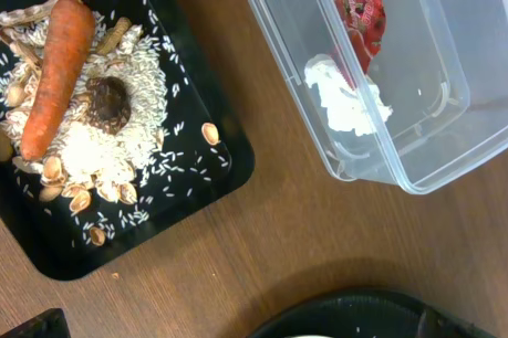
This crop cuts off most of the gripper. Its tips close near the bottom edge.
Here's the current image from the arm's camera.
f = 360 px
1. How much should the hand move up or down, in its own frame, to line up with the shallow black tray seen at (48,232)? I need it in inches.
Shift 3.1 in down.
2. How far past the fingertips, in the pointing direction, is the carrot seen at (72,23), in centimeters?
Approx. 21.6 cm.
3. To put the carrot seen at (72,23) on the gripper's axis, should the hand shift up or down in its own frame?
It's up.
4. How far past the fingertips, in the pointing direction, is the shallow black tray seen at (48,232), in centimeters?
Approx. 17.9 cm.
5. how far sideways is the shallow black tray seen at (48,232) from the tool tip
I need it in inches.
Should be 6.4 in to the left.
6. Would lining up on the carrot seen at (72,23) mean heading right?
No.
